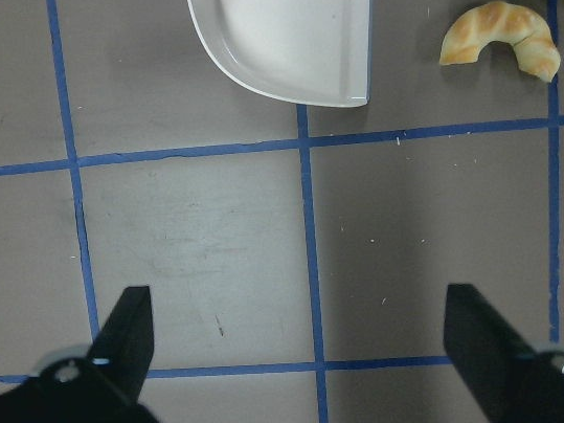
> How far forward must the end effector still travel before its fingertips come level with the croissant? A rough figure will do.
About 0.31 meters
> How far across, left or right, is the croissant from the jaws? A rough figure will do.
Right 0.19 meters
> Up-down offset from the TCP line to the croissant, per the wrist camera? A rough figure will do.
Up 0.11 meters
